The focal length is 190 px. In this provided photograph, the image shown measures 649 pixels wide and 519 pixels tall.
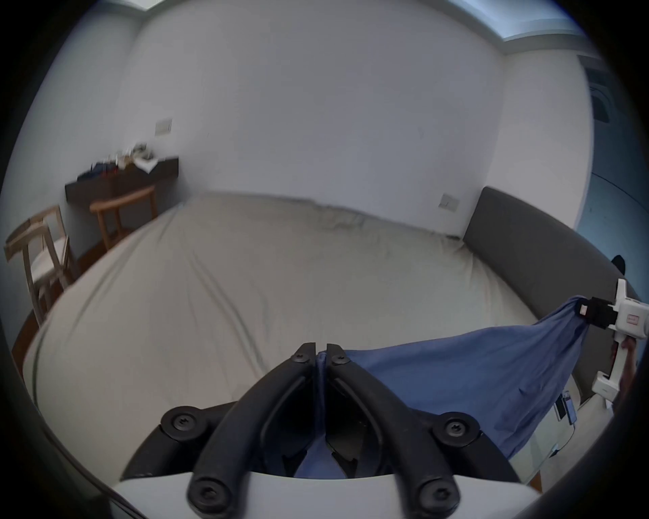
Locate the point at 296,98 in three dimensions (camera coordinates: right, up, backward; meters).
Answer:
(-0.168, 0.965, -0.872)

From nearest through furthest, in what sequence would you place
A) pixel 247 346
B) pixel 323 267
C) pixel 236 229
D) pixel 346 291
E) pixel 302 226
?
pixel 247 346 < pixel 346 291 < pixel 323 267 < pixel 236 229 < pixel 302 226

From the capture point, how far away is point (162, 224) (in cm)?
64.6

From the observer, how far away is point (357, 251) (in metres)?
0.767

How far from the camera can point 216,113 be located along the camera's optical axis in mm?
873

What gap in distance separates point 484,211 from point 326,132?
123.9 centimetres

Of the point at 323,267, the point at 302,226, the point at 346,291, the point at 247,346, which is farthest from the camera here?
the point at 302,226

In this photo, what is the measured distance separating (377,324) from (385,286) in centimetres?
18.0

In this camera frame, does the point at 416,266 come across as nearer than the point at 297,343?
No

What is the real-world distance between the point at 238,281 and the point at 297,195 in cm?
87.0

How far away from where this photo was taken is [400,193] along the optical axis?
3.914 feet

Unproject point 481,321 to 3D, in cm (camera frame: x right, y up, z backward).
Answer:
(56.3, -22.2, -52.1)

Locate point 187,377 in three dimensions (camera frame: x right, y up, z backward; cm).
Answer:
(-24.6, -21.1, -24.3)

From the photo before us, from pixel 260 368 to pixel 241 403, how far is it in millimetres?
310

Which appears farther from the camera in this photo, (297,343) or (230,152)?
(230,152)

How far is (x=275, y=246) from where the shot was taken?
679 mm

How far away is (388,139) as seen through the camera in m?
1.009

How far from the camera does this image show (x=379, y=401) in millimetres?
55

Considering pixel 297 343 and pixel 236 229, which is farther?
pixel 236 229

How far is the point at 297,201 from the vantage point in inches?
46.85

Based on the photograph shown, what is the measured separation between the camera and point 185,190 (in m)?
1.135

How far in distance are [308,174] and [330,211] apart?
0.911ft

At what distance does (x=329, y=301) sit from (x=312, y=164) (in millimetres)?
934
